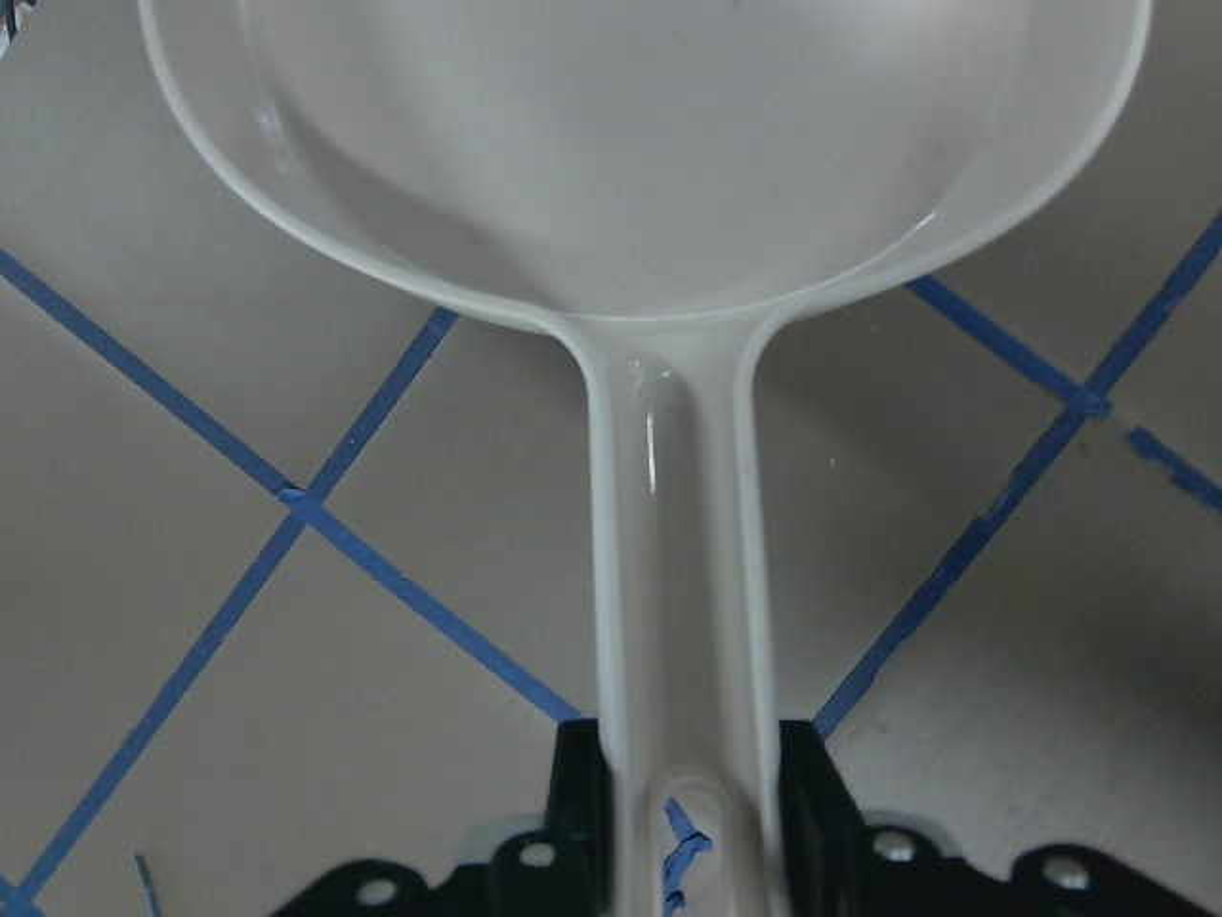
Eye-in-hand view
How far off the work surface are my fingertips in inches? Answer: 8.9 inches
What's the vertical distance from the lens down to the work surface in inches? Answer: 15.1 inches
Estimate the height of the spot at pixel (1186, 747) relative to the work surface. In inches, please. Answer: 0.0 inches
